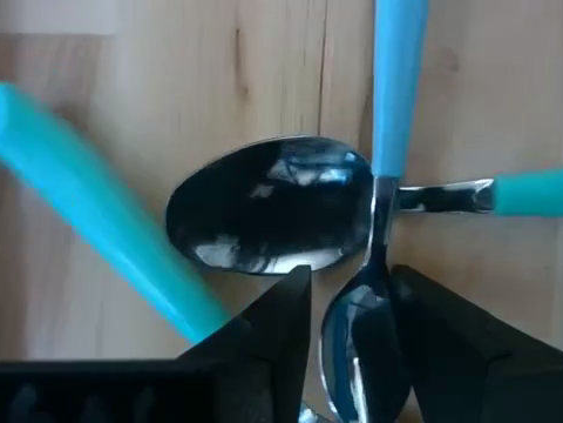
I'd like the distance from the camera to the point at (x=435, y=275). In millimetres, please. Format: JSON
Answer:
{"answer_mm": 100}
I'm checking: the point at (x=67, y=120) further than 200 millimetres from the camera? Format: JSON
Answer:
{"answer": false}
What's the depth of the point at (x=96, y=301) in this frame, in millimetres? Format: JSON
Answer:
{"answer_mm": 116}
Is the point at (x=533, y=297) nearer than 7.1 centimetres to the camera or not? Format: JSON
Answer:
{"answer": false}
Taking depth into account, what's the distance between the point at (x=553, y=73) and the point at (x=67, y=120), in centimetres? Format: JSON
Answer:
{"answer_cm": 13.3}
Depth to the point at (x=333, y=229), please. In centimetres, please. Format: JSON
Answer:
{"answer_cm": 9.9}
